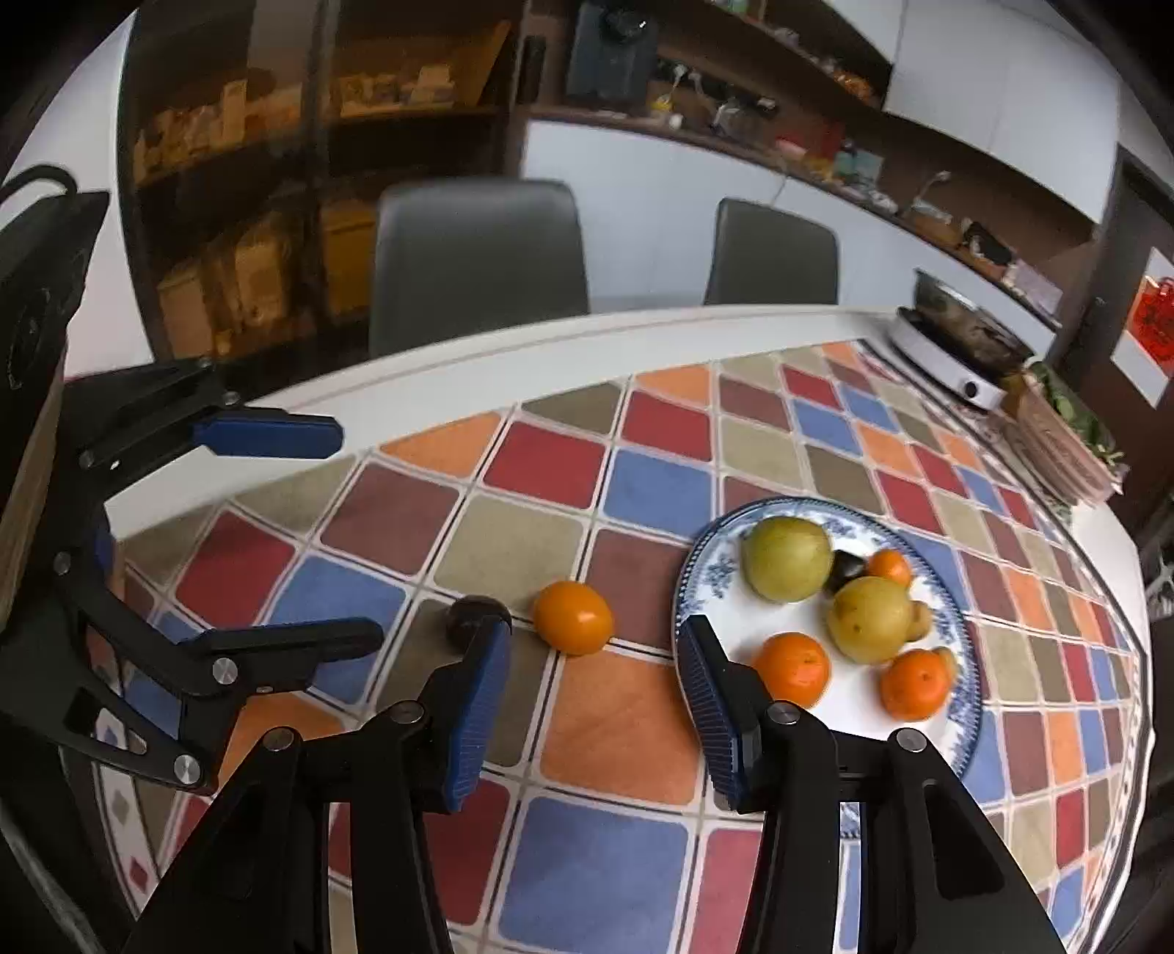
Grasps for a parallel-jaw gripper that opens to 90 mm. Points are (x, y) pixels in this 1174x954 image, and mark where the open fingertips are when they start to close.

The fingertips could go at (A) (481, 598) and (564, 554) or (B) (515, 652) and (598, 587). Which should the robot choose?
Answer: B

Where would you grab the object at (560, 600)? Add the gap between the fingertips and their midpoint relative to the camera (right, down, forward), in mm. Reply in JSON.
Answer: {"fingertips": [[508, 615], [632, 642]], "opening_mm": 59, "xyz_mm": [-11, 58, 205]}

